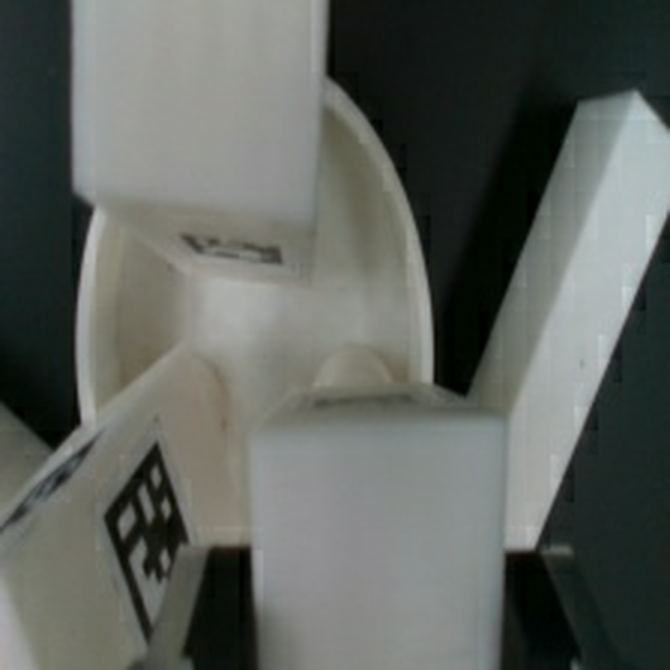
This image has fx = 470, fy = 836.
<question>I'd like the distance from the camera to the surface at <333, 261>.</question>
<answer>15.2 cm</answer>
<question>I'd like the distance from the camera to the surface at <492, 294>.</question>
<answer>16.5 cm</answer>
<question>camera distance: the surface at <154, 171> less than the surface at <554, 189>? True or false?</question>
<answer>True</answer>
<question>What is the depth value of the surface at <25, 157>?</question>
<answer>15.1 cm</answer>
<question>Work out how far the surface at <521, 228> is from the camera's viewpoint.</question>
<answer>16.3 cm</answer>
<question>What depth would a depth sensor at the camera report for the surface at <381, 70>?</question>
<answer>15.5 cm</answer>
